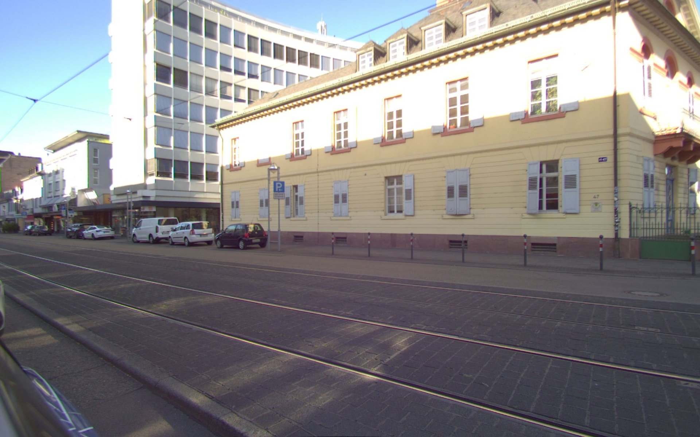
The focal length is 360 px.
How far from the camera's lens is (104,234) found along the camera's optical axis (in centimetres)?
3619

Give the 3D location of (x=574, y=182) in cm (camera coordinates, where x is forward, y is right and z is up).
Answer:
(1364, 862, 126)

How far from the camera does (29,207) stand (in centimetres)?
7234

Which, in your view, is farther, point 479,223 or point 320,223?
point 320,223

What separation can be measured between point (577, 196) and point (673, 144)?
4.04 meters

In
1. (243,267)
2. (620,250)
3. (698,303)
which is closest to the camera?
(698,303)

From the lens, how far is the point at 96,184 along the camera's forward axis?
50.9 metres

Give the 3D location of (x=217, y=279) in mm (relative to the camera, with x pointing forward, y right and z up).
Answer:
(9118, -3193, -1525)

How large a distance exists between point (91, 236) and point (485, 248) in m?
37.8

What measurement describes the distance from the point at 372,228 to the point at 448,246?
14.3 ft

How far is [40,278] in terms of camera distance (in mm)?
9800

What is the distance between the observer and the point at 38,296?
7175mm

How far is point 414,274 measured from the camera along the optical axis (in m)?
10.2

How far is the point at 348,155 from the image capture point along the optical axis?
2062 cm

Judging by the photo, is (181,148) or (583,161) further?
(181,148)

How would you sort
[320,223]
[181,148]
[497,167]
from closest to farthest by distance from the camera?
[497,167] → [320,223] → [181,148]

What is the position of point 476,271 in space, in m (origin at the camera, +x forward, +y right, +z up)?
(10.79, 3.91, -1.57)

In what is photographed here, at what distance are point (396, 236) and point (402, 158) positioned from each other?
3828 millimetres

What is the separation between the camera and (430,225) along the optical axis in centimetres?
1740

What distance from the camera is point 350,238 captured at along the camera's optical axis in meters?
20.5

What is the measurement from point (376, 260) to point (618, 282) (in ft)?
25.5

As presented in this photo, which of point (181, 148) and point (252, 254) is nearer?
point (252, 254)

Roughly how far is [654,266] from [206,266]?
1397 cm
